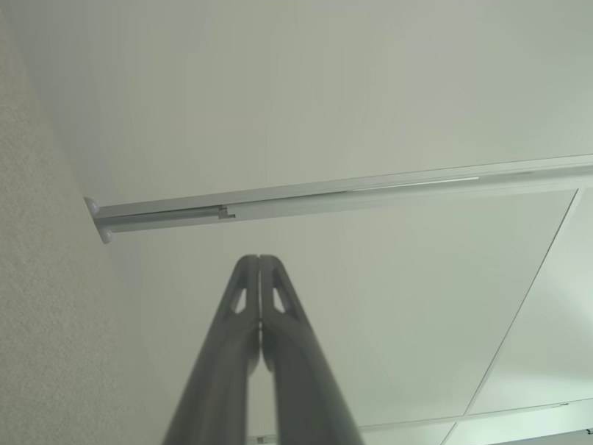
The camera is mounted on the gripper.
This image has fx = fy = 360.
Question: What's the z-distance of the spot at pixel (25,416) from the camera (m)?
Answer: 0.21 m

Question: Seen from the camera, which is farther off, the spot at pixel (42,56) or the spot at pixel (584,310)?
Answer: the spot at pixel (584,310)

Question: Compute the depth of the spot at pixel (73,69) in camera coordinates. In m, please.
Answer: 0.50 m

Question: nearer the camera? the spot at pixel (210,217) or the spot at pixel (411,65)
Answer: the spot at pixel (411,65)

Question: Between the spot at pixel (210,217) and the spot at pixel (42,310), what's the distance (m)?
Answer: 0.46 m

